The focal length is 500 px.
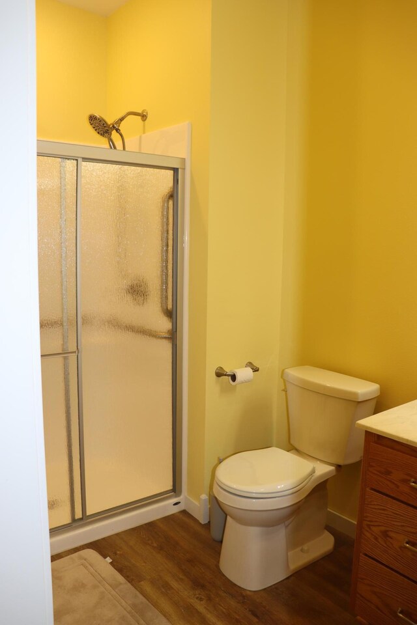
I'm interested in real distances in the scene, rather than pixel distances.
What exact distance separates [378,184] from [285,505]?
4.70 ft

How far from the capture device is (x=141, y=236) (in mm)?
2424

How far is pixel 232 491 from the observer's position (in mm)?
2002

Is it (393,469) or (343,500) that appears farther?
(343,500)

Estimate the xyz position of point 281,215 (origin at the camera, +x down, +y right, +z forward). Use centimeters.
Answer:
(-53, 39, 268)

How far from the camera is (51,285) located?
216 cm

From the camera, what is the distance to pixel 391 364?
220cm

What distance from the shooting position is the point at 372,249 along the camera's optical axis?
2.25 meters

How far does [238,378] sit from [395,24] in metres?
1.70

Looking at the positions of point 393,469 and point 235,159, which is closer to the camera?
point 393,469

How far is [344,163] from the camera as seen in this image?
92.4 inches

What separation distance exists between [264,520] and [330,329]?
3.18 ft

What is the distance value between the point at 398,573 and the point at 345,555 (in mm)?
700

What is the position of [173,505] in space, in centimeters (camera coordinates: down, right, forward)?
(103, -19, 265)

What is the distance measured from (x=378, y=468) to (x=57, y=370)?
1.40m

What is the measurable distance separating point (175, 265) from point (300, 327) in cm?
74

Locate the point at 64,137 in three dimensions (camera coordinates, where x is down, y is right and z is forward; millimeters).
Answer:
(-1114, -915, 3154)

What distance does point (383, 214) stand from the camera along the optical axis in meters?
2.19

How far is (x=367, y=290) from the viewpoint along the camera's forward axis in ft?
7.48

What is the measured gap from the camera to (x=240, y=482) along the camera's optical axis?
2.02 metres

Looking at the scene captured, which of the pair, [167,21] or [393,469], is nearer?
[393,469]
